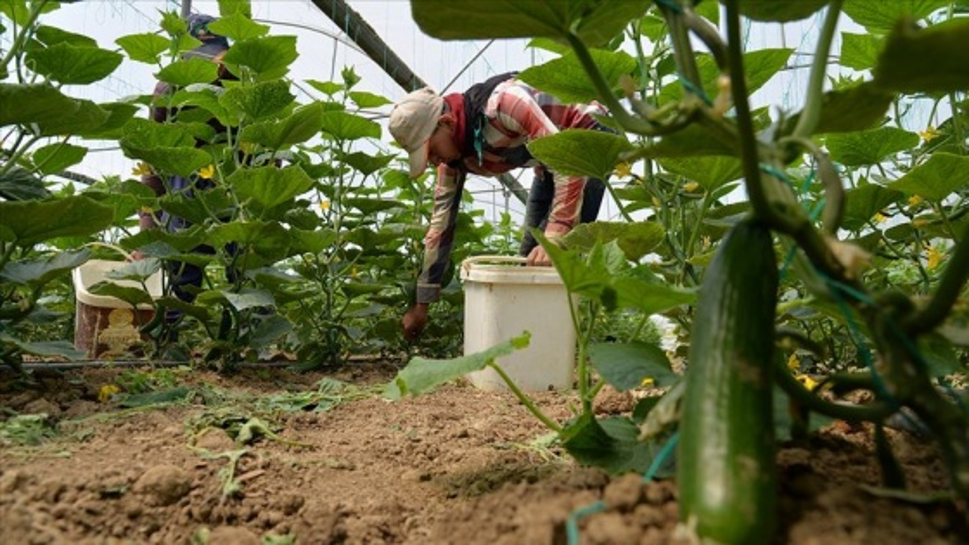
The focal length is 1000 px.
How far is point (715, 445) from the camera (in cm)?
119.7
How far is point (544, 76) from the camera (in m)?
1.745
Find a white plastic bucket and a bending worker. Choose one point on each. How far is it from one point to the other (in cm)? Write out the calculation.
White plastic bucket: pixel (514, 315), depth ≈ 234.8 cm
Bending worker: pixel (490, 151), depth ≈ 292.1 cm
Gap in the image plane ≈ 45.9 cm
Depth gap = 292.1 - 234.8 = 57.3 cm
Distance = √(gap in the image plane² + depth gap²) = √(45.9² + 57.3²) = 73.4 cm
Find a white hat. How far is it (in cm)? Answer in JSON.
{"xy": [416, 125], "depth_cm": 275.1}
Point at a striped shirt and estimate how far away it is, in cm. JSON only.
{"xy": [500, 158], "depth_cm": 295.8}
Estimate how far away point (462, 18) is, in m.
1.321
